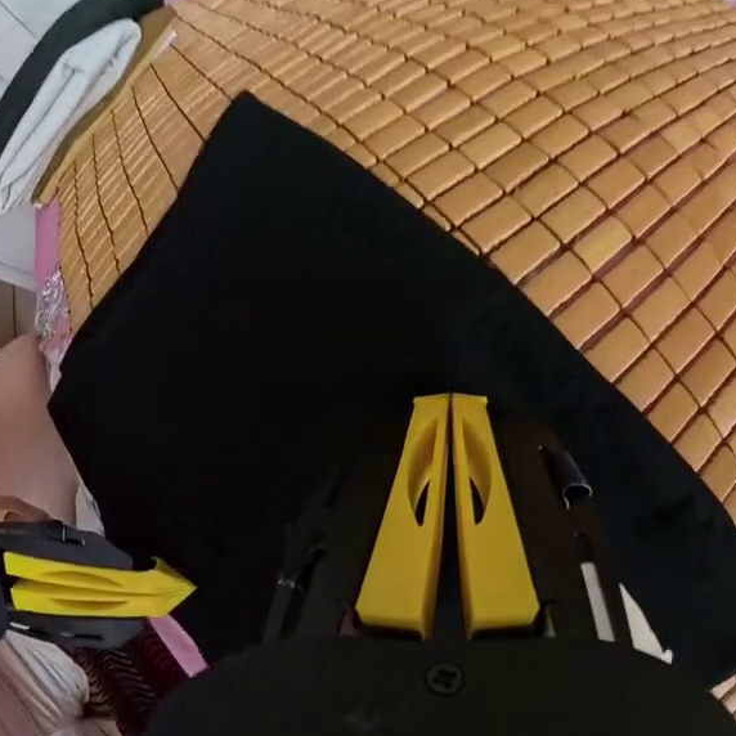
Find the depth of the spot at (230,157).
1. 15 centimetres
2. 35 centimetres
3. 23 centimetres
3.
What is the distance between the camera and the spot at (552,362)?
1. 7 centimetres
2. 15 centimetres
2.
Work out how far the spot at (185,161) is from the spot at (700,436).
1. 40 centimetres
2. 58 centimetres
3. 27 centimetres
1.
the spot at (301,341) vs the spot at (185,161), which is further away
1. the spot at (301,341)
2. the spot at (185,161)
2.
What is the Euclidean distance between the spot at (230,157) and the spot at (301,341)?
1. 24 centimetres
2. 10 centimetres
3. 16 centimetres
3.
